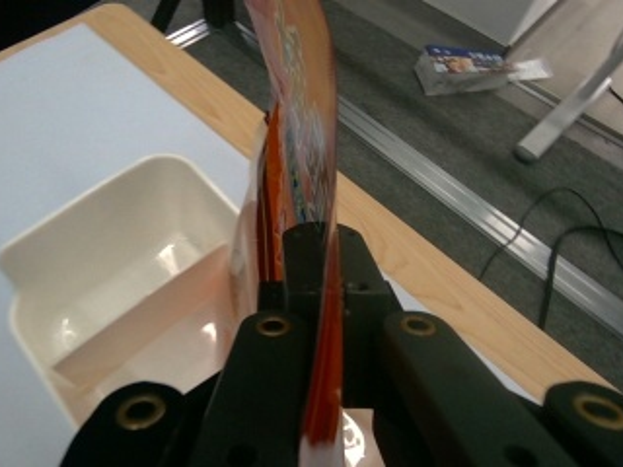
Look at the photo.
Find the bin. Give the pixel, then the depth in cm. If something is missing from the image, reply "null".
(x=117, y=283), 31 centimeters
